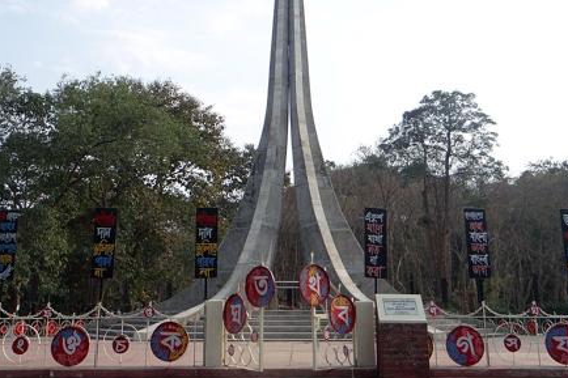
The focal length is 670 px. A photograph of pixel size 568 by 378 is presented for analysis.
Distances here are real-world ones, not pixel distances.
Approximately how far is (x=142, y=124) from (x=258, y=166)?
405 centimetres

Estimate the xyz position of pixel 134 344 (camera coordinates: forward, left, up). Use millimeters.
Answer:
(13921, 3101, -3220)

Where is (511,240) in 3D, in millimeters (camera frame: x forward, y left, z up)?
(31546, -10734, -2409)

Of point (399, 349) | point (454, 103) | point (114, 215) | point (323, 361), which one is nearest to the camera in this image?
point (399, 349)

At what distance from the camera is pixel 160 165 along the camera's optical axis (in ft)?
74.3

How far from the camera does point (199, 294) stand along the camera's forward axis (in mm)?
18676

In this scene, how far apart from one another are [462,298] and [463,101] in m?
9.03

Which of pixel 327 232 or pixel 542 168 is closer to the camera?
pixel 327 232

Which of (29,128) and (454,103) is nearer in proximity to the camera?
(29,128)

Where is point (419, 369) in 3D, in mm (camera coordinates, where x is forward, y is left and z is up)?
(8393, -1694, -2256)

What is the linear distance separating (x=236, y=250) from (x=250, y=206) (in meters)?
1.68

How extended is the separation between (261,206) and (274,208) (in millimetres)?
461

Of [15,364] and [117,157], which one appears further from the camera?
[117,157]

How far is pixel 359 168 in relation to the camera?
3393cm

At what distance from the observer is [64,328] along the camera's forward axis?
887 cm

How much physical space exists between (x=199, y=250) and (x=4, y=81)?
10801mm

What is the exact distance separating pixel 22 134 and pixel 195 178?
23.1 ft

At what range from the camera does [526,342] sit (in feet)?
48.1

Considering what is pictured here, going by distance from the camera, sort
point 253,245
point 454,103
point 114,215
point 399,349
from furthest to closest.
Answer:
point 454,103 → point 253,245 → point 114,215 → point 399,349

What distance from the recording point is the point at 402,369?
331 inches

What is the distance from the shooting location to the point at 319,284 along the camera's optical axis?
360 inches

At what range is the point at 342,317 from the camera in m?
9.04

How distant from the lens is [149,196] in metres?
23.8
